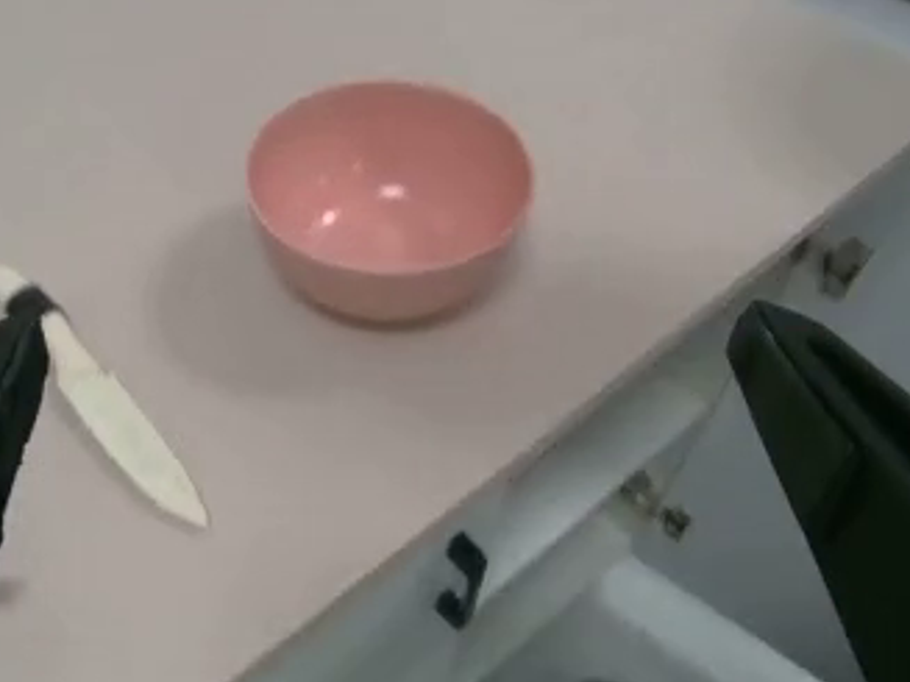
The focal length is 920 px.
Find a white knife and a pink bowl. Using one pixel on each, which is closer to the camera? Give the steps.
White knife: pixel (107, 410), depth: about 45.0 cm
Pink bowl: pixel (385, 162), depth: about 52.6 cm
Comparison: 45.0 < 52.6
Closer: white knife
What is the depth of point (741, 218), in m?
0.535
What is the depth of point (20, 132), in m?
0.602
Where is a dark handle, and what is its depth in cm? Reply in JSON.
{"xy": [460, 613], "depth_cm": 57.6}
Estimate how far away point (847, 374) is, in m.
0.112
